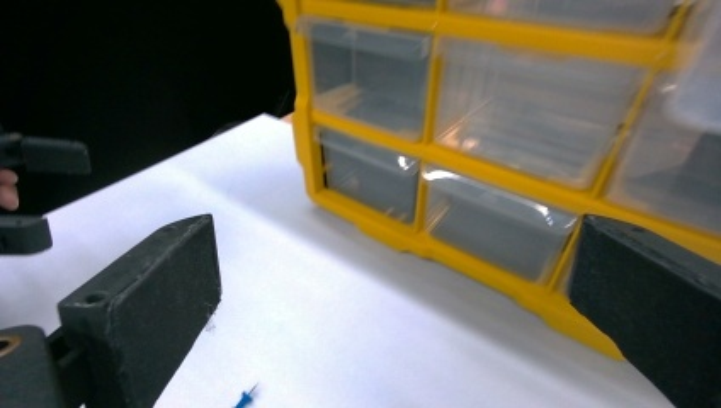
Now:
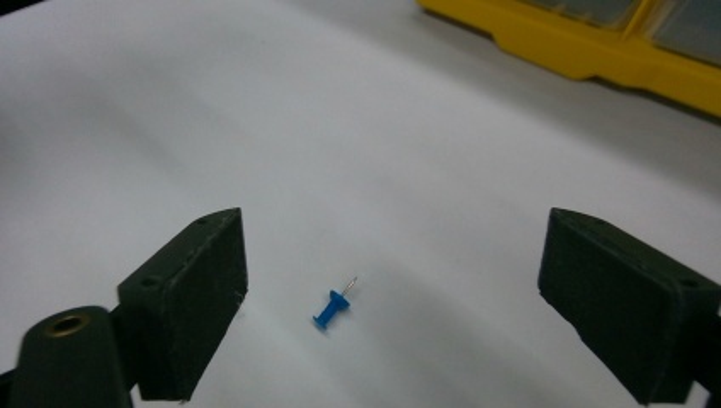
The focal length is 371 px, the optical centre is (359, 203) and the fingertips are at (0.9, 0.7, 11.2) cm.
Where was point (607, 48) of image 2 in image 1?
[408, 238]
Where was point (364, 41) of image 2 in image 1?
[280, 228]
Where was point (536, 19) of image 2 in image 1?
[374, 220]
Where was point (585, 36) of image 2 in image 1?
[398, 231]
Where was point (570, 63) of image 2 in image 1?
[395, 243]
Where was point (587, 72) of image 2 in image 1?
[404, 248]
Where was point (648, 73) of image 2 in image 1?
[429, 252]
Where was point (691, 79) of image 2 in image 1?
[447, 256]
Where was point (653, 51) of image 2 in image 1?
[431, 240]
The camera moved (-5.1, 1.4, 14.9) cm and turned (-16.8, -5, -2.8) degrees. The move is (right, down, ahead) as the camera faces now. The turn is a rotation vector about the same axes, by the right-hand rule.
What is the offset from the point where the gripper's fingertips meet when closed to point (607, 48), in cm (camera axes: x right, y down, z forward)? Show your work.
In image 1: (408, 238)
Lens distortion: small
Without the rotation = (408, 238) rotated by (16.8, 5, 2.8) degrees = (443, 131)
Shift in x = 443 - 607 = -164 px
Pixels from centre = 443 - 359 = 84 px
Depth = (focal length * move right - pixels from centre * move ahead) / shift = (371 * (-5.1) - 84 * 14.9) / (-164) = (-1892.1 - 1251.6) / (-164) = -3143.7 / (-164) = 19.2 cm
Right of the camera ≈ 13.0 cm
Down from the camera ≈ -8.1 cm
From the fingertips = (right, down, depth) - fingertips = (13.0, -8.1, 19.2) - (0.9, 0.7, 11.2) = (12.1, -8.8, 8.0) cm
If I closed now, would that point be between the fingertips? no
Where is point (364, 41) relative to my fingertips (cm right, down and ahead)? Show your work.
In image 1: (280, 228)
Lens distortion: small
Without the rotation = (280, 228) rotated by (16.8, 5, 2.8) degrees = (314, 115)
Shift in y = 115 - 41 = 74 px
Pixels from centre = 115 - 203 = -88 px
Depth = (focal length * move down - pixels from centre * move ahead) / shift = (371 * 1.4 - (-88) * 14.9) / 74 = (519.4 - (-1311.2)) / 74 = 1830.6 / 74 = 24.7 cm
Right of the camera = (x - centre x) * depth / focal length = (364 - 359) * 24.7 / 371 = 0.3 cm
Down from the camera = (y - centre y) * depth / focal length = (41 - 203) * 24.7 / 371 = -10.8 cm
From the fingertips = (right, down, depth) - fingertips = (0.3, -10.8, 24.7) - (0.9, 0.7, 11.2) = (-0.6, -11.5, 13.5) cm
If I closed now, would that point be between the fingertips? no
